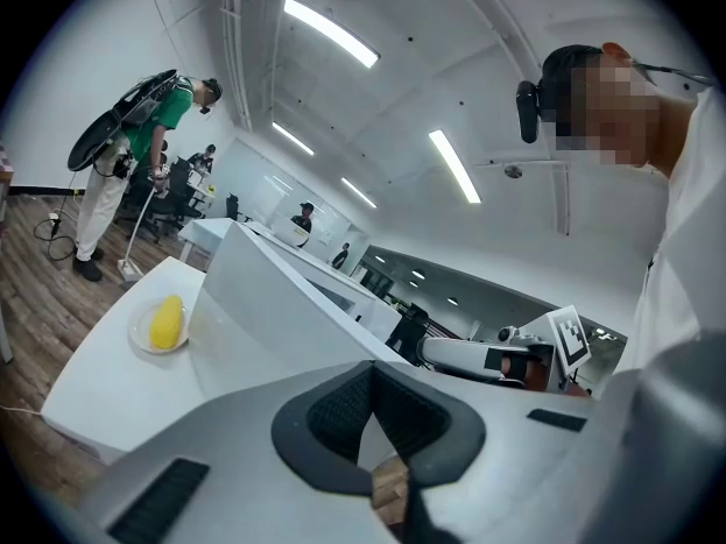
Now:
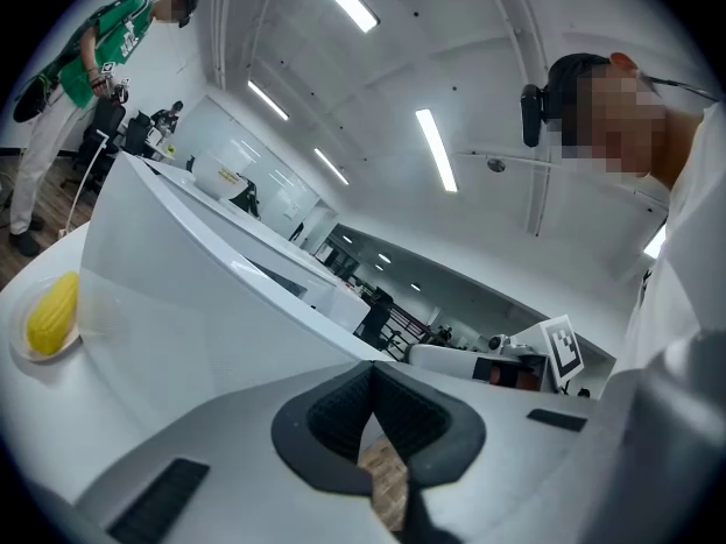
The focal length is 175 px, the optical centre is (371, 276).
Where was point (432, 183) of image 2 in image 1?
[455, 197]
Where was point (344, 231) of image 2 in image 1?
[376, 251]
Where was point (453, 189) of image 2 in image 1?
[477, 200]
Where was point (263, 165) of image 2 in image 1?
[296, 197]
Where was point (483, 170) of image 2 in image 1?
[501, 178]
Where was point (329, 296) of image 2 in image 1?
[370, 309]
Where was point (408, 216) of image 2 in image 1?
[437, 231]
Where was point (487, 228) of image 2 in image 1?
[517, 234]
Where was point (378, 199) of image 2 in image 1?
[405, 218]
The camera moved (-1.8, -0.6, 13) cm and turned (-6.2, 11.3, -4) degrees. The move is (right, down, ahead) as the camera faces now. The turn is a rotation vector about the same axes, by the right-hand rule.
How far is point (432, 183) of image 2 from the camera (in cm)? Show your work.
Same point in image 1: (455, 197)
Lens distortion: too large to triangulate
Estimated depth ~ 355.3 cm
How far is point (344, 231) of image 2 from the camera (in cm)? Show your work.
Same point in image 1: (376, 251)
Lens distortion: small
Corrected for the turn = (376, 251) rotated by (6.2, -11.3, 4) degrees = (343, 230)
Parallax in x = 343 - 344 = -1 px, too small to triangulate
Estimated depth ~ 554.3 cm
